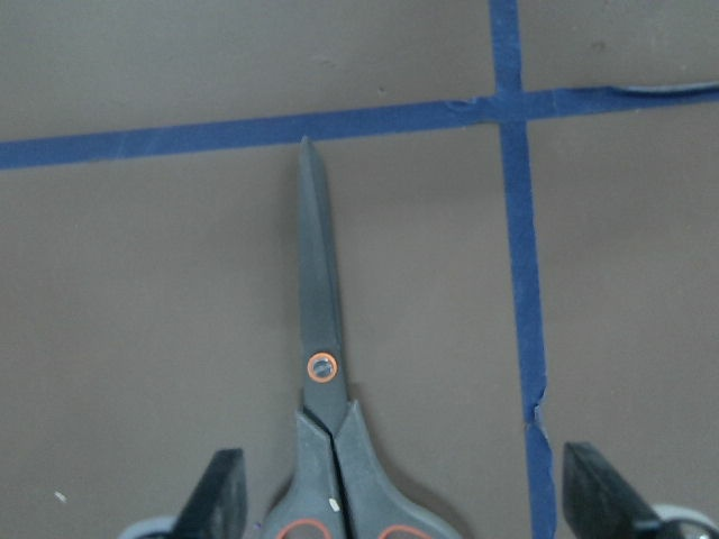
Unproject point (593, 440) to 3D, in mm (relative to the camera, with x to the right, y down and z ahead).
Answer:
(88, 64, 196)

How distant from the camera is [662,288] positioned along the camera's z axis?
0.630ft

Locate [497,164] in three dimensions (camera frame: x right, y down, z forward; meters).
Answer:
(0.049, -0.039, 0.189)

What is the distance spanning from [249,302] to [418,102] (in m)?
0.095

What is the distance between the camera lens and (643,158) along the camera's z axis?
18.9 cm

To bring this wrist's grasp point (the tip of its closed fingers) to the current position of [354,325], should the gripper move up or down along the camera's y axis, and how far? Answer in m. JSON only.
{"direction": "up", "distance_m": 0.038}

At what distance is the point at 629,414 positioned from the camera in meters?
0.195

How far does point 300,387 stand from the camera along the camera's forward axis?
195 millimetres

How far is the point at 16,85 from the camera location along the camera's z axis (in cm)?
18.7

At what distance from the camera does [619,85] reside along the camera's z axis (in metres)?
0.187

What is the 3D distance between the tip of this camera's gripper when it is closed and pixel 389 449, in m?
0.038

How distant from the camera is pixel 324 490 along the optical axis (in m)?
0.187

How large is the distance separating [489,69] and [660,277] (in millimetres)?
99

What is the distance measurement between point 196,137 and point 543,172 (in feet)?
0.414

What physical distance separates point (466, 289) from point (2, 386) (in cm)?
17.8

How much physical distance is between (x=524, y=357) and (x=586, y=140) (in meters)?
0.082

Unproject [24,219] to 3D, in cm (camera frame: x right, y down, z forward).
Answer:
(-12.4, -1.9, 19.1)

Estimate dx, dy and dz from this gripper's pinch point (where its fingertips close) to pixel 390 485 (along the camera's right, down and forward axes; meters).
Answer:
(-0.001, 0.021, 0.031)

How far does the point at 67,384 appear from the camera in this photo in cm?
19.5

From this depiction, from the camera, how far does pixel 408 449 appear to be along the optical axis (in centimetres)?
19.7

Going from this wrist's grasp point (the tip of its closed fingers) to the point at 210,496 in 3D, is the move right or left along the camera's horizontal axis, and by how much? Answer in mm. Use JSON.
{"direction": "left", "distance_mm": 47}

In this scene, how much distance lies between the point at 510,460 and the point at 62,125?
0.678 ft
